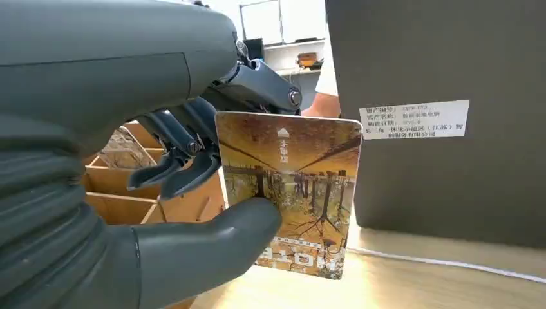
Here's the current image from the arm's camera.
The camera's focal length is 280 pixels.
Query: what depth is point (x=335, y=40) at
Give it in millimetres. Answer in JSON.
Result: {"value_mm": 163}
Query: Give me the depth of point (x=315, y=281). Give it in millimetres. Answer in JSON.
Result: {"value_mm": 237}
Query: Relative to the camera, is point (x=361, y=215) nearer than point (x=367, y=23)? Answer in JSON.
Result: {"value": false}
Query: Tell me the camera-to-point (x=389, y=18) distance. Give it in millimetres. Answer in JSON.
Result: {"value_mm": 148}
